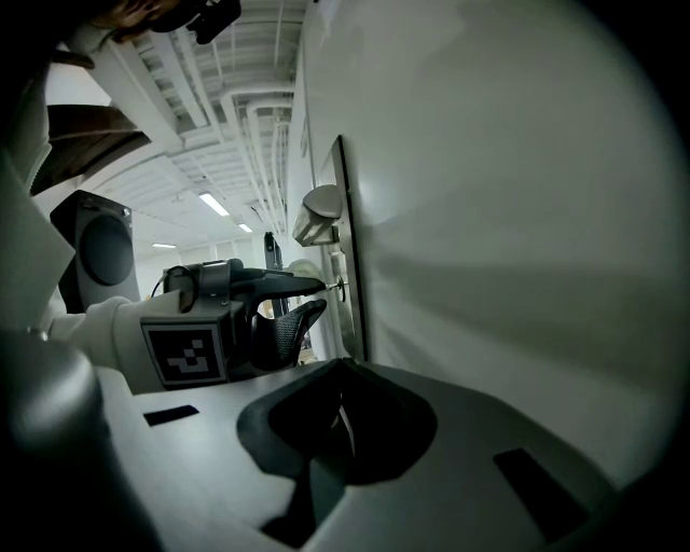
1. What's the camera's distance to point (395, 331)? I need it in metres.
0.149 m, roughly.
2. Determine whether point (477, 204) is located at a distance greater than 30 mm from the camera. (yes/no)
yes
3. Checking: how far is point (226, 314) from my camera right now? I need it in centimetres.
I'd say 9.9 cm.
